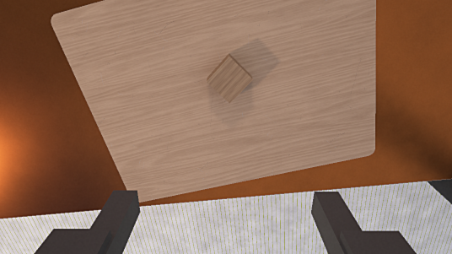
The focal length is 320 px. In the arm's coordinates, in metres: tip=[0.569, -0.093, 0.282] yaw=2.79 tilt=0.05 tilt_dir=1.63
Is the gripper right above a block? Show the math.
Block: at (229, 78)
Where the gripper would land: (222, 88)
Gap right in the picture ≈ 0.008 m
Gap up in the picture ≈ 0.010 m
Picture right, in the arm's axes = (cos(yaw), sin(yaw)) = (cos(2.79), sin(2.79)) = (-0.939, 0.344)
Picture up, in the arm's axes = (-sin(yaw), cos(yaw)) = (-0.344, -0.939)
Move = gap right × picture right + gap up × picture up = 0.008 × (-0.939, 0.344) + 0.010 × (-0.344, -0.939) = (-0.011, -0.007) m
Goal = tip + move = (0.569, -0.093) + (-0.011, -0.007) = (0.558, -0.100) m
Length of the move = √((-0.011)² + (-0.007)²) = 0.013 m
Lined up (within 0.02 m)? 0.013 < 0.02, so yes
